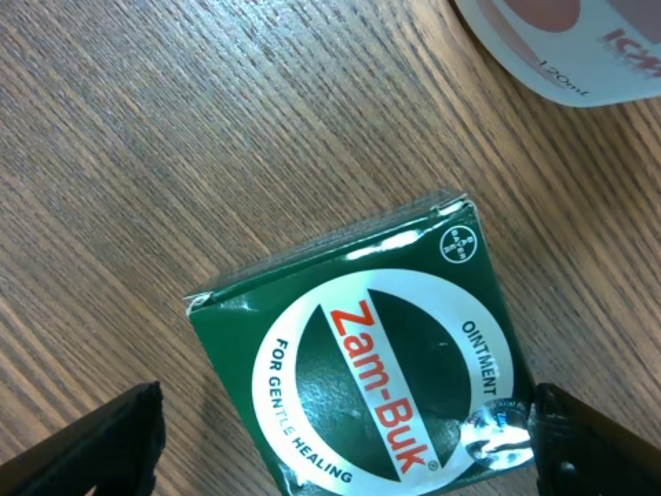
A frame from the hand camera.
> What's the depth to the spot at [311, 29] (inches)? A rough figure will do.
around 4 inches
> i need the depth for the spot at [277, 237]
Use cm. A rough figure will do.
around 12 centimetres
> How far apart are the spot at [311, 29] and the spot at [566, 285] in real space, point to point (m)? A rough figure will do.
around 0.09 metres
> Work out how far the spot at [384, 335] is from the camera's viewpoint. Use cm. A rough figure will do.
around 9 centimetres
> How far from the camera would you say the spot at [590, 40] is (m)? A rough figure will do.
around 0.07 metres
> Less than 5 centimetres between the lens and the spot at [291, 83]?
no
